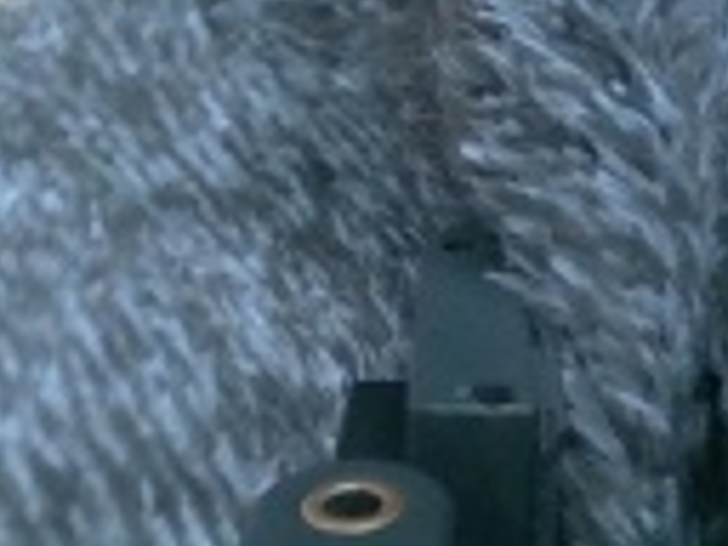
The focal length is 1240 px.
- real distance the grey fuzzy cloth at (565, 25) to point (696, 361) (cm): 3.0
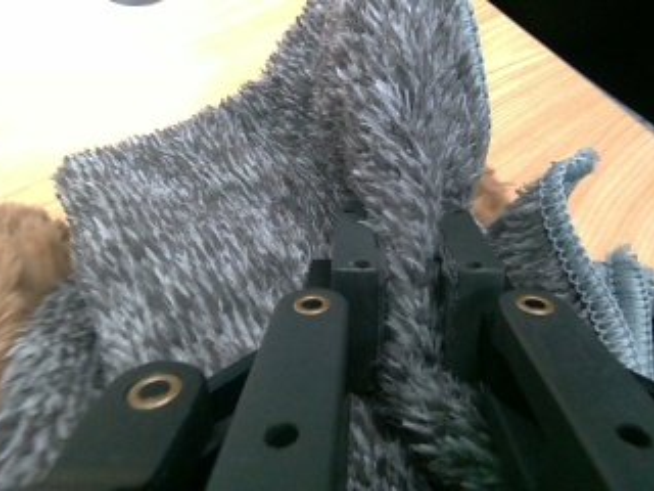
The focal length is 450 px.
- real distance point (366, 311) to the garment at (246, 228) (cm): 7.5
